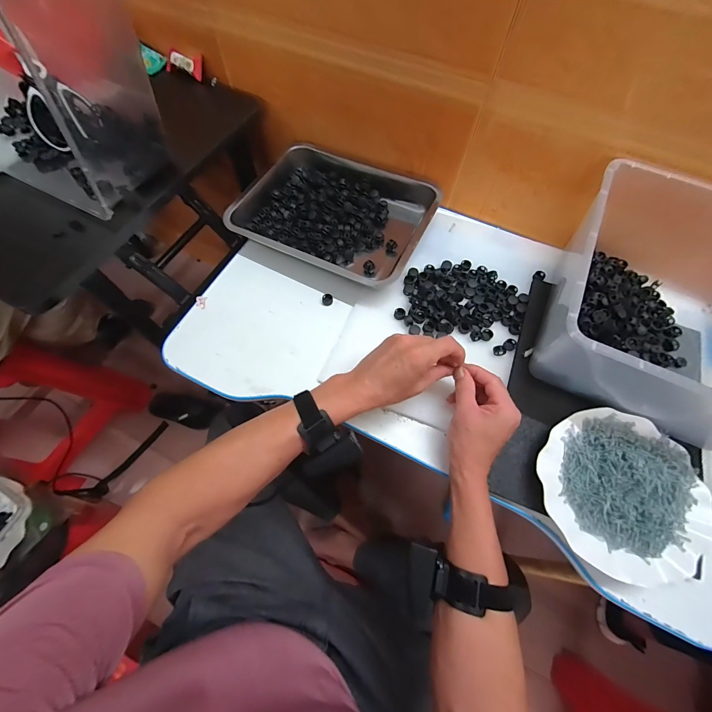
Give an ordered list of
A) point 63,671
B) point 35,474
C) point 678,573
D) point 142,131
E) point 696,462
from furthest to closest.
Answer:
point 35,474 → point 142,131 → point 696,462 → point 678,573 → point 63,671

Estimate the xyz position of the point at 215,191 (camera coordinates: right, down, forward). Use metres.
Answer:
(-0.335, -0.392, 0.757)

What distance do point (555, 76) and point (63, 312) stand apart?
1092mm

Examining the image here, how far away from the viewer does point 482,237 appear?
1.822 feet

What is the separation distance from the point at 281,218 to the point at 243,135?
0.164m

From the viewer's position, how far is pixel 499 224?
1.857ft

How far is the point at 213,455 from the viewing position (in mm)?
313

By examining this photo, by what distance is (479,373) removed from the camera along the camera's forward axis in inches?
15.42

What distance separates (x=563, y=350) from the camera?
0.407 m

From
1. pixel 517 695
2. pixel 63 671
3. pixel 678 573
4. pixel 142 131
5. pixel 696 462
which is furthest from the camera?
pixel 142 131

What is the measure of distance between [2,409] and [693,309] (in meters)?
1.898

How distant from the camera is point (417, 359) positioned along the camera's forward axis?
0.340 m

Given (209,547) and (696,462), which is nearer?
(696,462)

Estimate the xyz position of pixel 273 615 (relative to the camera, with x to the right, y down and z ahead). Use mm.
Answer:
(-106, 331, 406)

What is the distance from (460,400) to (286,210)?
1.443 ft

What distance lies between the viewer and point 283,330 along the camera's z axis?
503mm

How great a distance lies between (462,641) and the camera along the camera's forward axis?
1.017 feet

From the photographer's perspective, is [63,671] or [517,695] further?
[517,695]

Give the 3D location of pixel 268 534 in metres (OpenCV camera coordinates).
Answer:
(-0.141, 0.288, 0.514)

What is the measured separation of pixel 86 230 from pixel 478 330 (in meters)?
0.586

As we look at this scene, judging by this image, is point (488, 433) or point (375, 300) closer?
point (488, 433)

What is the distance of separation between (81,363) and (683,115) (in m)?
1.374

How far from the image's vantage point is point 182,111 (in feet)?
2.001
